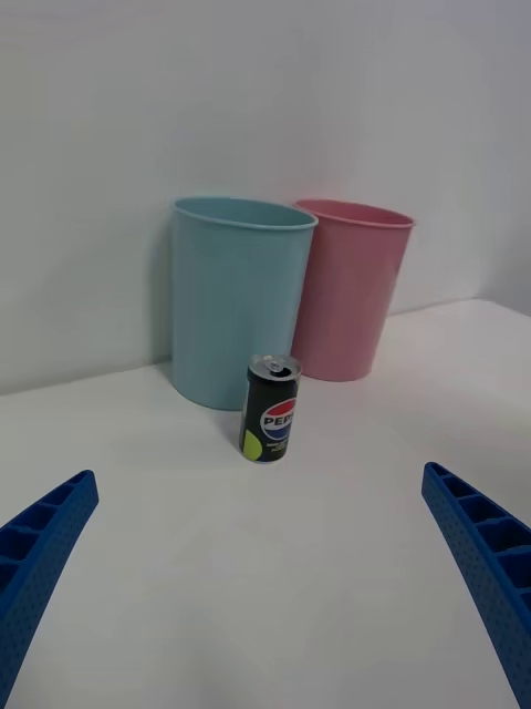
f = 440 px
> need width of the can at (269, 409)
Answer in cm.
4.9
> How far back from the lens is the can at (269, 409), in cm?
41.5
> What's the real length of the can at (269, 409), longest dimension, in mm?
111
